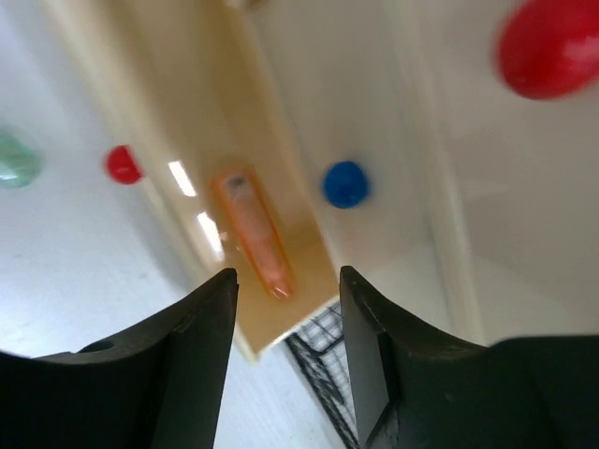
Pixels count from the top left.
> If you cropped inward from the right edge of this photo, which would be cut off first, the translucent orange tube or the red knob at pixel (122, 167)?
the translucent orange tube
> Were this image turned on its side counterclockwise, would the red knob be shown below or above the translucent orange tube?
below
